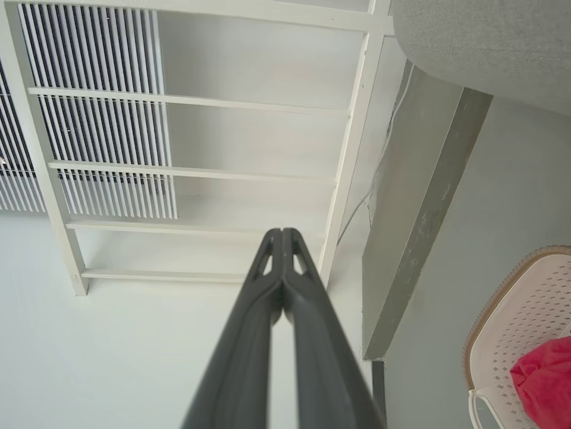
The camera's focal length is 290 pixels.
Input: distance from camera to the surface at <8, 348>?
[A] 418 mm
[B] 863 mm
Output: B
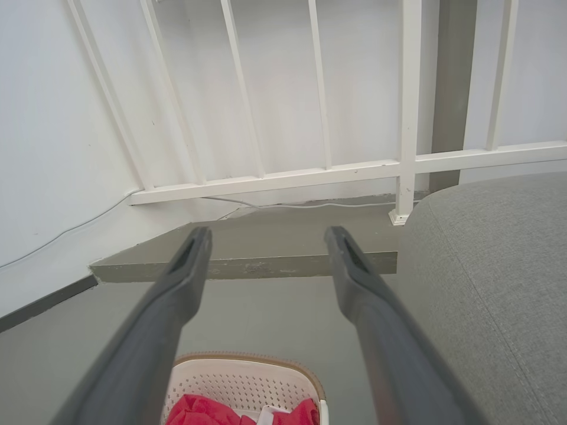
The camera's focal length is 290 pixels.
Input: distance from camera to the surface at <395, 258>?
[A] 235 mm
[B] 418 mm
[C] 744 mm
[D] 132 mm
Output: C
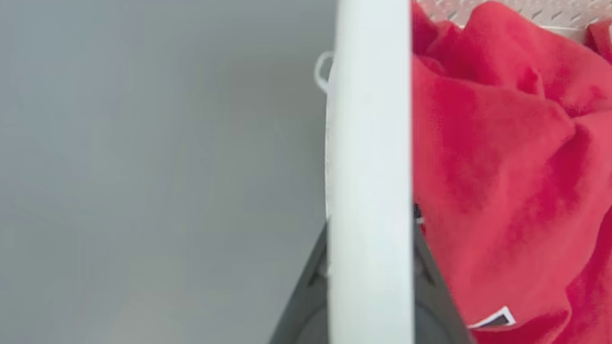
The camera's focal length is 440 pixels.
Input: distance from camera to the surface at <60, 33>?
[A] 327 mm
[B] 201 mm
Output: B
